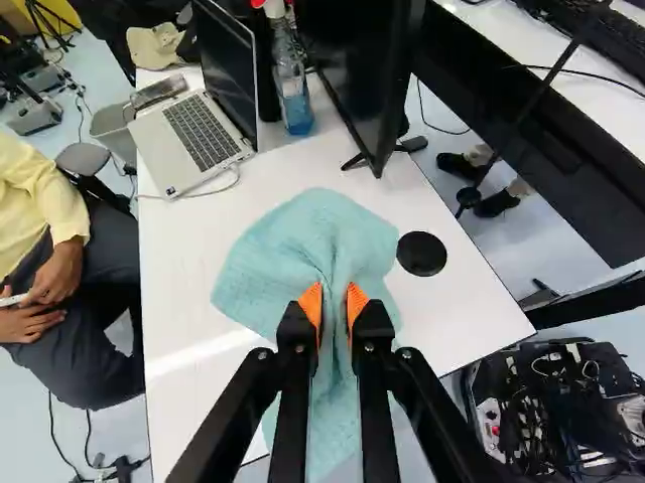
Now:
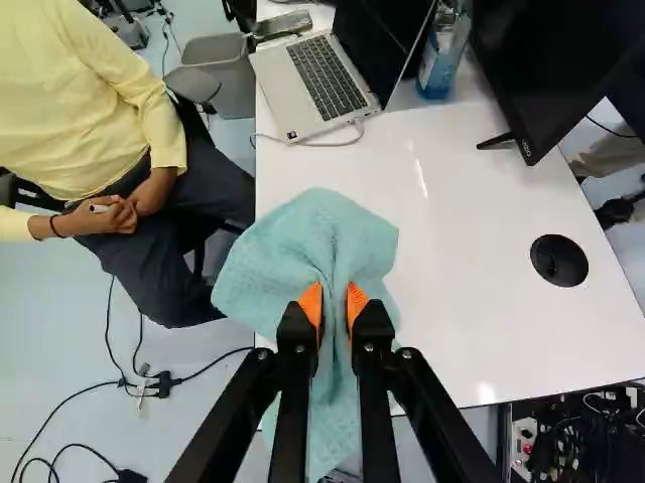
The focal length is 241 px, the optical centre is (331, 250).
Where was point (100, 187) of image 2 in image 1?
out of view
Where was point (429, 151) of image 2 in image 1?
[301, 181]
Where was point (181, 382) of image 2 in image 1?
[141, 464]
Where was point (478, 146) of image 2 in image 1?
[342, 168]
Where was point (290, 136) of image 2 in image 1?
[169, 192]
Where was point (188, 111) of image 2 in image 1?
[91, 181]
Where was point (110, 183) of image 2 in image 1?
[9, 273]
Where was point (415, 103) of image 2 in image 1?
[284, 141]
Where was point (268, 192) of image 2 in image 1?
[152, 250]
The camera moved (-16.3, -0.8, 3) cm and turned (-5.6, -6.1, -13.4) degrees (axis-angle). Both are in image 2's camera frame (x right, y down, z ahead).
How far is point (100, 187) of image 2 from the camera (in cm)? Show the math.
Same point in image 1: out of view, so can't triangulate
Estimated depth ≈ 64.6 cm
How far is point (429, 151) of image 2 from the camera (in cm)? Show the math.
Same point in image 1: (301, 181)
Lens distortion: small
Corrected for the turn = (301, 181) rotated by (5.6, 6.1, 13.4) degrees = (346, 153)
Shift in x = 346 − 429 = -83 px
Pixels from centre = 346 − 331 = 15 px
Depth = (focal length × move right − pixels from centre × move ahead) / shift = (241 × (-16.3) − 15 × 3) / (-83) = (-3928.3 − 45) / (-83) = -3973.3 / (-83) = 47.9 cm
